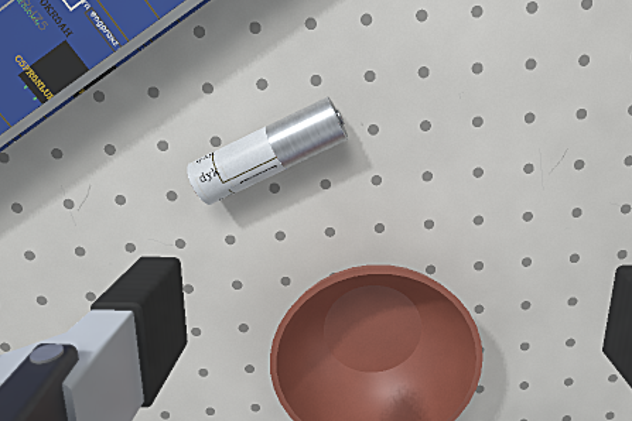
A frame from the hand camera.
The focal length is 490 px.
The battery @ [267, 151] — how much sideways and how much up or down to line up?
left by 4.8 centimetres; up by 1.8 centimetres
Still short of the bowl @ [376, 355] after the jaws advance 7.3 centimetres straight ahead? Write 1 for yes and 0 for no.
1
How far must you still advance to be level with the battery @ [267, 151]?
9.7 centimetres
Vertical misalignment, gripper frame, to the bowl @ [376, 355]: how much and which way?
down by 9.4 centimetres
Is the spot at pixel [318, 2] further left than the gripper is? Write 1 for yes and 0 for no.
1
